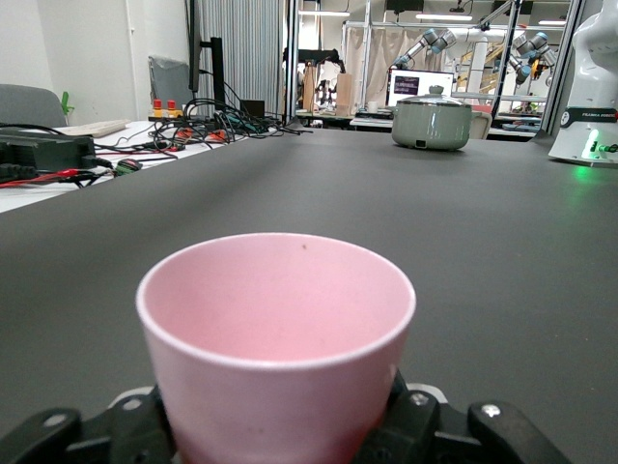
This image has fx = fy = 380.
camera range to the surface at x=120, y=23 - 234.1 cm
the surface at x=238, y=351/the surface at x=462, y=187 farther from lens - the surface at x=462, y=187
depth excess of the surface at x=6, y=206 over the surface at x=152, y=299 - 32.7 cm
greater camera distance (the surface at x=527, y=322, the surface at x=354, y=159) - the surface at x=354, y=159
